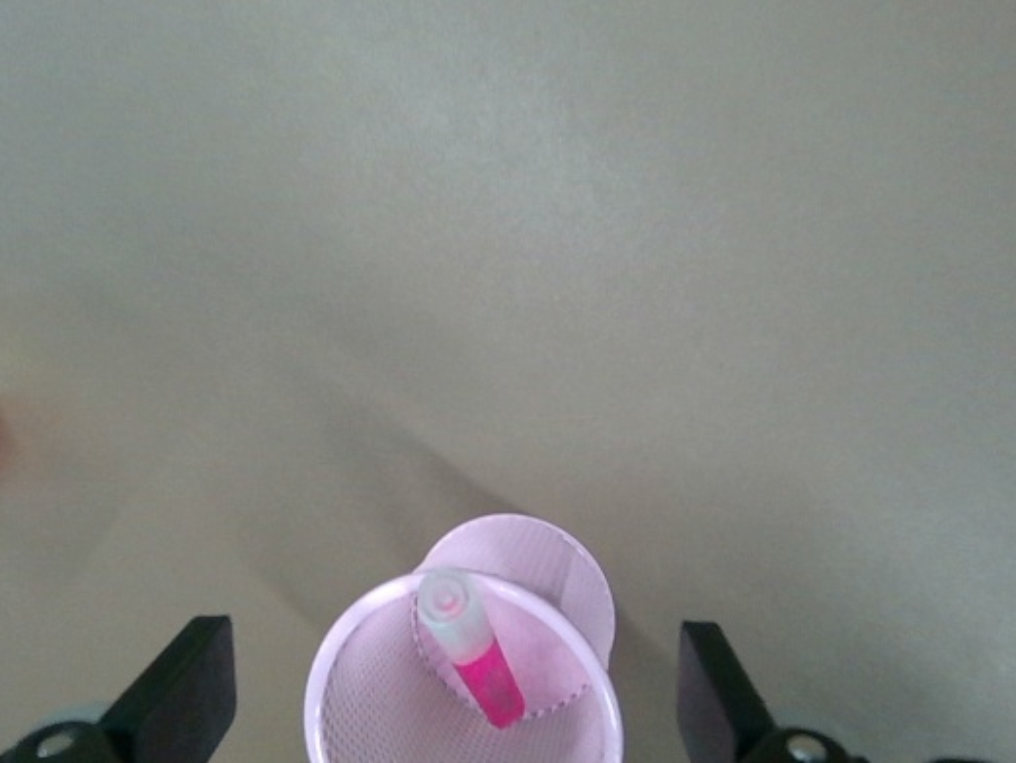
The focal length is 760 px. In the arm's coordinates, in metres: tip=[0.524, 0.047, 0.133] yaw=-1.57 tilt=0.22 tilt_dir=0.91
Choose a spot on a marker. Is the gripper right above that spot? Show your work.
Marker: pixel (449, 605)
Going straight down, the gripper lands at: (491, 619)
Error right in the image ≈ -0.010 m
Error up in the image ≈ 0.006 m
Image right, in the arm's axes = (cos(yaw), sin(yaw)) = (cos(-1.57), sin(-1.57)) = (0.001, -1.000)
Image up, in the arm's axes = (-sin(yaw), cos(yaw)) = (1.000, 0.001)
Move = error right · image right + error up · image up = -0.010 · (0.001, -1.000) + 0.006 · (1.000, 0.001) = (0.006, 0.010) m
New position = tip + move = (0.524, 0.047) + (0.006, 0.010) = (0.530, 0.057) m
Distance to move = √(0.006² + 0.010²) = 0.012 m
Lined up (within 0.02 m)? 0.012 < 0.02, so yes
